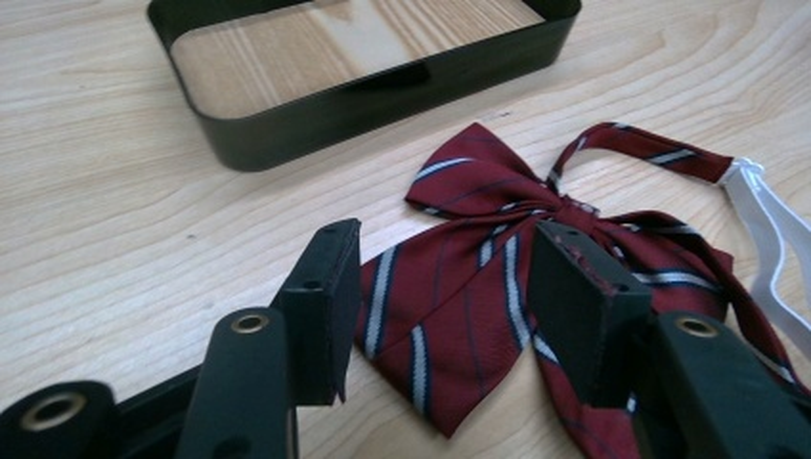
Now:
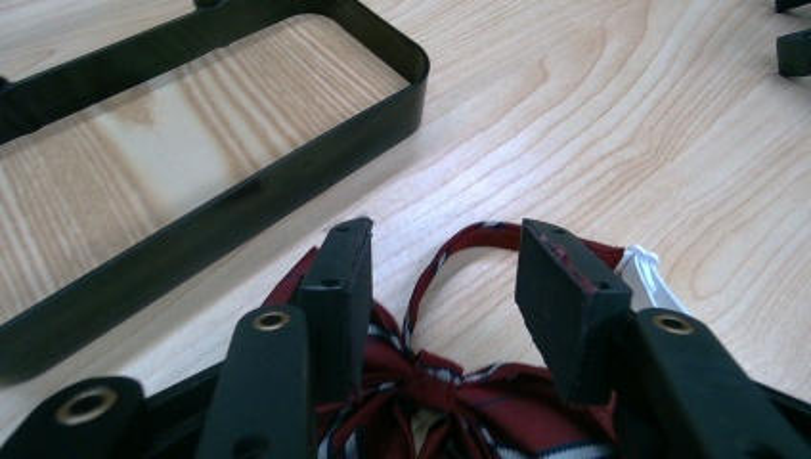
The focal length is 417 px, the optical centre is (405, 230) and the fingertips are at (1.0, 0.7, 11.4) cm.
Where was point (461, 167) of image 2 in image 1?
[590, 94]
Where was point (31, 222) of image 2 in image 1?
[267, 68]
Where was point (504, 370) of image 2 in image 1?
[634, 213]
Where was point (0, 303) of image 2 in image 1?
[247, 111]
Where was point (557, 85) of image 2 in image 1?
[673, 51]
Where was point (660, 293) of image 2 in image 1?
[764, 193]
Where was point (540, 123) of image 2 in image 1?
[657, 75]
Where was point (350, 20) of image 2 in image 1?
out of view
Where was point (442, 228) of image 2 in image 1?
[574, 131]
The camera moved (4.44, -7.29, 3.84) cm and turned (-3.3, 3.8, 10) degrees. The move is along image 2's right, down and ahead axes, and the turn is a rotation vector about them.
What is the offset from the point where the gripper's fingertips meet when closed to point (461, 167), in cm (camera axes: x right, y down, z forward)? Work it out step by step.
Match in image 1: (590, 94)
Lens distortion: small
Without the rotation = (590, 94) rotated by (3.3, -3.8, -10) degrees = (534, 43)
Disparity in y = 43 - 167 = -124 px
Pixels from centre = 43 - 230 = -187 px
Depth = (focal length * move down - pixels from centre * move ahead) / disparity = (417 * (-7.29) - (-187) * 3.84) / (-124) = (-3039.93 - (-718.08)) / (-124) = -2321.85 / (-124) = 18.7 cm
Right of the camera = (x - centre x) * depth / focal length = (461 - 405) * 18.7 / 417 = 2.5 cm
Down from the camera = (y - centre y) * depth / focal length = (167 - 230) * 18.7 / 417 = -2.8 cm
From the fingertips = (right, down, depth) - fingertips = (2.5, -2.8, 18.7) - (1.0, 0.7, 11.4) = (1.5, -3.5, 7.3) cm
Between the fingers? no
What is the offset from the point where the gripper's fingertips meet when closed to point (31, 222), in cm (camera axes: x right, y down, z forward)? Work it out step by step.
Match in image 1: (267, 68)
Lens distortion: small
Without the rotation = (267, 68) rotated by (3.3, -3.8, -10) degrees = (202, 65)
Disparity in x = 202 - 31 = 171 px
Pixels from centre = 202 - 405 = -203 px
Depth = (focal length * move right - pixels from centre * move ahead) / disparity = (417 * 4.44 - (-203) * 3.84) / 171 = (1851.48 - (-779.52)) / 171 = 2631 / 171 = 15.4 cm
Right of the camera ~ -14.0 cm
Down from the camera ~ -0.3 cm
From the fingertips = (right, down, depth) - fingertips = (-14.0, -0.3, 15.4) - (1.0, 0.7, 11.4) = (-15.0, -1.0, 4.0) cm
Between the fingers? no
